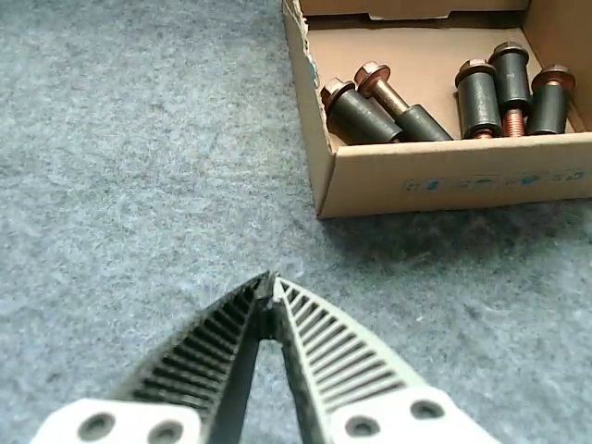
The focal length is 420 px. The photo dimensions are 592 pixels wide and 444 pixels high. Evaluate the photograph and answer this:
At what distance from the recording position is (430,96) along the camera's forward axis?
0.232 m

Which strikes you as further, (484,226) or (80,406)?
(484,226)

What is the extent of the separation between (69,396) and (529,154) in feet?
0.645

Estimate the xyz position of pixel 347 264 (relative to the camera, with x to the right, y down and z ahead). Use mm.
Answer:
(23, 19, 185)

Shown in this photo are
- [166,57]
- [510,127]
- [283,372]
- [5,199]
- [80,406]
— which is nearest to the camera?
[80,406]

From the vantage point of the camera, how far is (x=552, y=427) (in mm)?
160

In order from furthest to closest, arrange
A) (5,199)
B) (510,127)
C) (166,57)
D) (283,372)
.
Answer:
(166,57), (510,127), (5,199), (283,372)

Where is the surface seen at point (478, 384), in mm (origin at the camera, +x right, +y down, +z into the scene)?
(72, 65, 166)

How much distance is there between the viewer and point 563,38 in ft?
0.757

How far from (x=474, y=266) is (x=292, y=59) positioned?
0.144 meters

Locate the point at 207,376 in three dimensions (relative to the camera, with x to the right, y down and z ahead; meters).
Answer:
(-0.019, 0.033, 0.089)

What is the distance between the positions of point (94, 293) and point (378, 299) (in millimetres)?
119

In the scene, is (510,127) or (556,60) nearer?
(510,127)

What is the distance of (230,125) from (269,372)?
0.124 meters

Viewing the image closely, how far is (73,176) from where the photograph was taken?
19.7 cm

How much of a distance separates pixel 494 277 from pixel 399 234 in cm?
4.5

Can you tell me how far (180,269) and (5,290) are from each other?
0.070 meters

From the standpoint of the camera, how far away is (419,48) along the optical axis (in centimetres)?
24.9

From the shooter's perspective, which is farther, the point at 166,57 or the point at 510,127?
the point at 166,57

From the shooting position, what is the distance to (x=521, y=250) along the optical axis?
0.194 m

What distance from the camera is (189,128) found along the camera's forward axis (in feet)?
0.703

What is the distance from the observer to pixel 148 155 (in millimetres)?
205

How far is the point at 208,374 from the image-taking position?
0.293 ft
